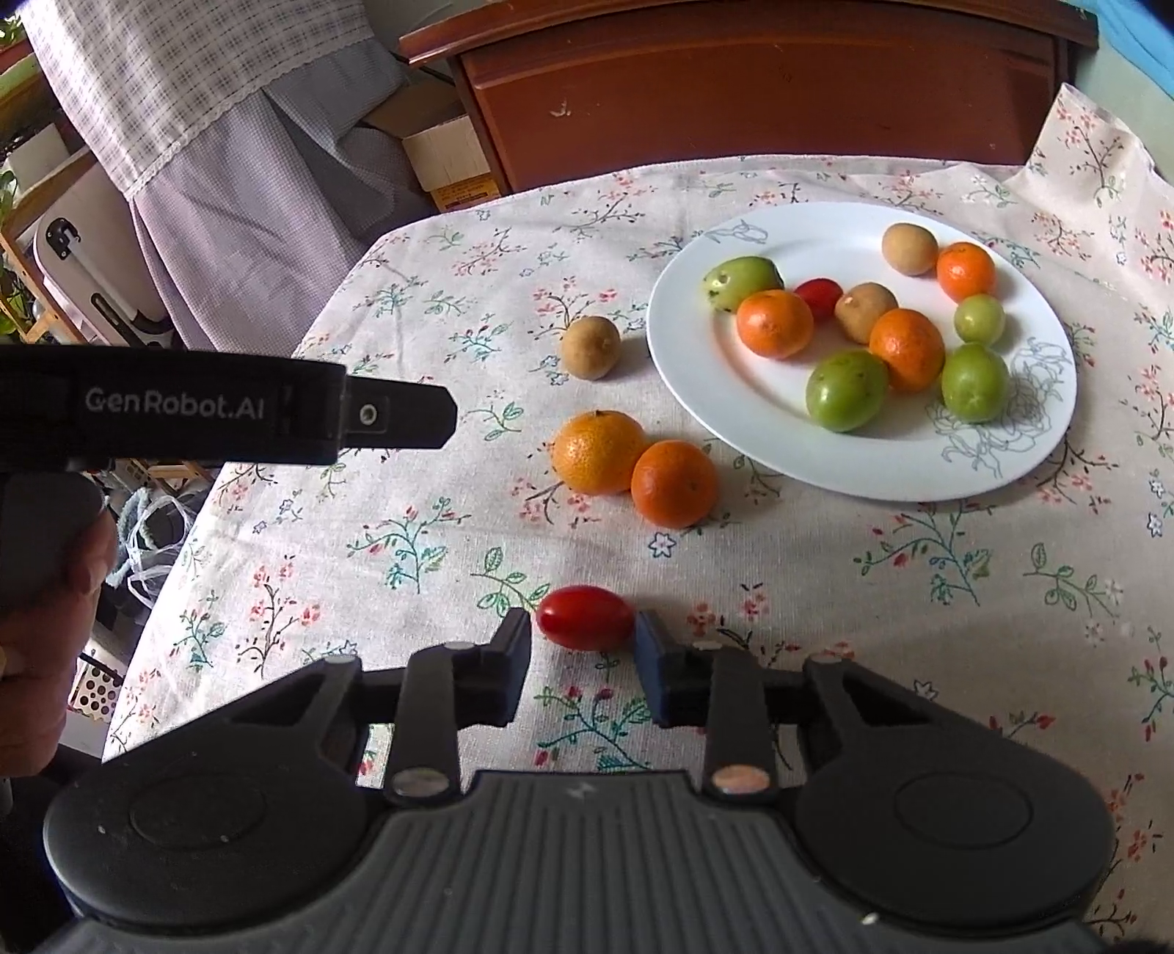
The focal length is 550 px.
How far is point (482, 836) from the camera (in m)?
0.048
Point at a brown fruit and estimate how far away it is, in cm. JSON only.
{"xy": [591, 346], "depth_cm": 23.1}
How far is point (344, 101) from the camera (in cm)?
43.6
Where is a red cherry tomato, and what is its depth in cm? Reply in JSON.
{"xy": [585, 616], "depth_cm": 15.9}
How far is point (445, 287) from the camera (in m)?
0.343
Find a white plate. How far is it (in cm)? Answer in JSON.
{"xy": [866, 470], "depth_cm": 17.0}
